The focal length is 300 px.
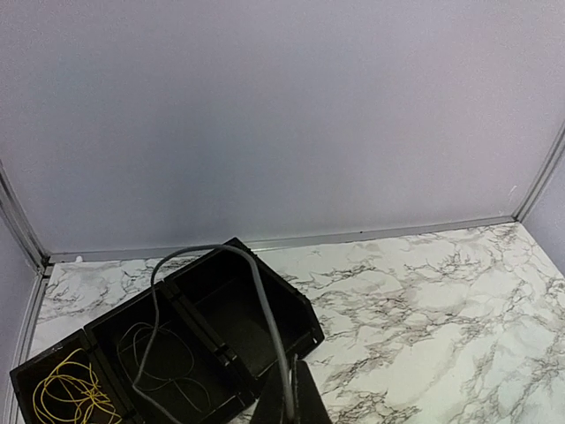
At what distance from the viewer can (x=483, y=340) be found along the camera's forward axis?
396 millimetres

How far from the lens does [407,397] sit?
329 millimetres

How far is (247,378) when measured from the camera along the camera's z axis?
288mm

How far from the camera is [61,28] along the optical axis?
239mm

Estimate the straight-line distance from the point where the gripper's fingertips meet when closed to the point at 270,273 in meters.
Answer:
0.283

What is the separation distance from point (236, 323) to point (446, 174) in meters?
0.472

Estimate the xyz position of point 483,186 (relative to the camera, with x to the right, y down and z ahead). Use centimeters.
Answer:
(45.1, -7.2, 58.5)

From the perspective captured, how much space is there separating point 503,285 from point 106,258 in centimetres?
76.7

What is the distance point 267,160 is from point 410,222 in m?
0.352

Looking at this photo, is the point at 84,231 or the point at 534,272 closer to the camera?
the point at 84,231

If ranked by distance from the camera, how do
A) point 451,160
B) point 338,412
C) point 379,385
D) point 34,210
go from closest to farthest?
point 338,412 < point 379,385 < point 34,210 < point 451,160

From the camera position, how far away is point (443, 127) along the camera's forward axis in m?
0.455

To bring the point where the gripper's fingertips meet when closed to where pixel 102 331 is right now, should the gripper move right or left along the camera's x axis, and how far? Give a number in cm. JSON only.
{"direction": "left", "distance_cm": 22.3}

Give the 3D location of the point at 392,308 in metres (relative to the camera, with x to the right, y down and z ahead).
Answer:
(0.166, 0.144, 0.441)

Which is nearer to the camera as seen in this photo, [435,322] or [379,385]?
[379,385]

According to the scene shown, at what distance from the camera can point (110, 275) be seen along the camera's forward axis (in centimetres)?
42.8

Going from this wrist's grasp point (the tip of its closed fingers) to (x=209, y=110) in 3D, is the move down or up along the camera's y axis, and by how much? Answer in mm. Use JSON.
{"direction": "up", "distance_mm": 194}

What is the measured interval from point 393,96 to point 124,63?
14.73 inches

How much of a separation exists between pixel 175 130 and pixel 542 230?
0.917 m

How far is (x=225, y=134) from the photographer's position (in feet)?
1.292

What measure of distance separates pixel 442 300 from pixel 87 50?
2.132 feet

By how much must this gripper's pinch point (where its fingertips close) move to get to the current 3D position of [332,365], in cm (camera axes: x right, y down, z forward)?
(5.8, 14.4, 27.1)

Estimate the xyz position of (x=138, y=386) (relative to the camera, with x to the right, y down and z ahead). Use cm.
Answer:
(-19.1, 21.4, 30.5)

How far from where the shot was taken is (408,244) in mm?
558

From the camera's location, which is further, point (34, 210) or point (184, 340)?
point (34, 210)

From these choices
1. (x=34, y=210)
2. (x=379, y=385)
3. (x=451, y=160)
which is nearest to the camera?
(x=379, y=385)

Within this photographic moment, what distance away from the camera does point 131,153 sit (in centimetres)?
37.7
